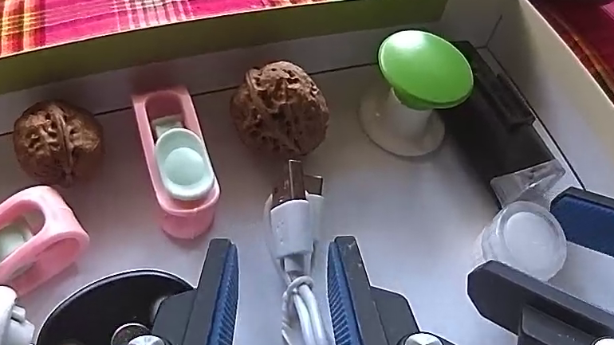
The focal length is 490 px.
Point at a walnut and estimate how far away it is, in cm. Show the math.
Location: (277, 105)
Edge pixels: (256, 68), (302, 155)
Apparent size = √((302 − 256)² + (155 − 68)²) = 98 px
Real size ≈ 3.0 cm
Depth = focal length × real size ÷ apparent size = 490 × 3.0 ÷ 98 = 15.0 cm
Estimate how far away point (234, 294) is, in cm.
10.6
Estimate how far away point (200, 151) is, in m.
0.135
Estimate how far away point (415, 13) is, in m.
0.178
